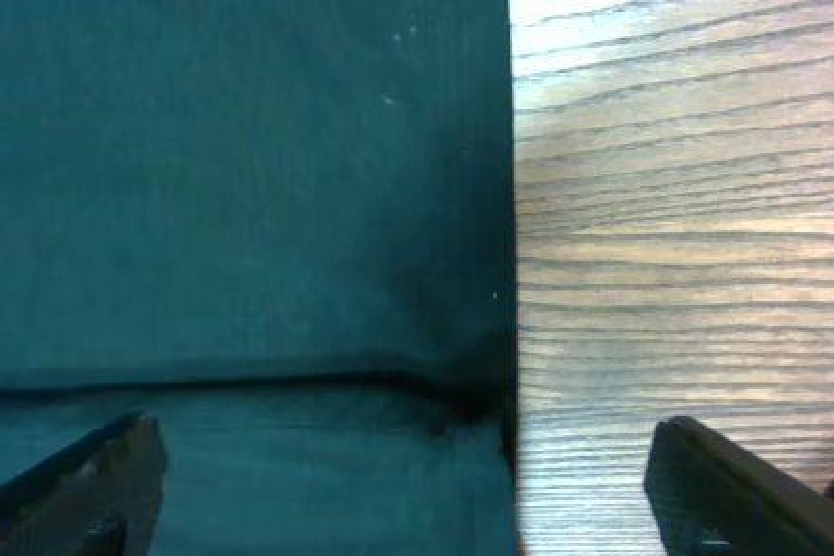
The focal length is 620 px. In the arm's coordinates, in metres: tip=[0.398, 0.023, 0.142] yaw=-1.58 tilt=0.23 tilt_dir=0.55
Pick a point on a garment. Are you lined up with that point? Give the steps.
Garment: at (156, 87)
Going straight down, the gripper lands at: (456, 223)
Error right in the picture ≈ -0.119 m
Error up in the picture ≈ 0.051 m
Picture right, in the arm's axes = (cos(yaw), sin(yaw)) = (cos(-1.58), sin(-1.58)) = (-0.009, -1.000)
Picture up, in the arm's axes = (-sin(yaw), cos(yaw)) = (1.000, -0.009)
Move = error right * picture right + error up * picture up = -0.119 * (-0.009, -1.000) + 0.051 * (1.000, -0.009) = (0.052, 0.119) m
Target = tip + move = (0.398, 0.023) + (0.052, 0.119) = (0.450, 0.142) m
Length of the move = sqrt(0.052^2 + 0.119^2) = 0.130 m
Lined up (within 0.02 m)? 0.130 >= 0.02, so no
